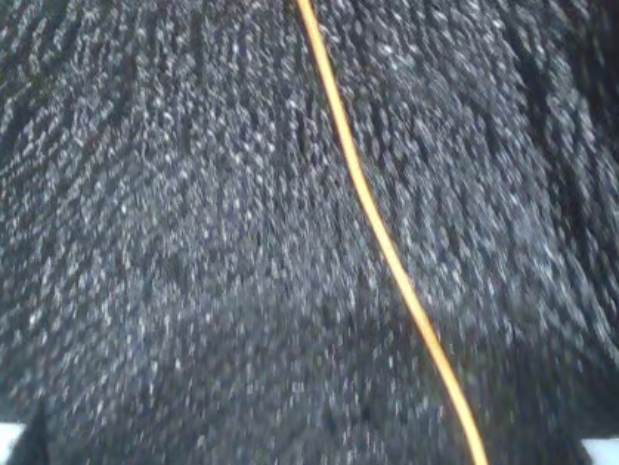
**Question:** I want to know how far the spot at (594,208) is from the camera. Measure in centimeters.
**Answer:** Estimated at 49.5 centimeters.

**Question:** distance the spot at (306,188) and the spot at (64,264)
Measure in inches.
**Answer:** ~5.3 inches

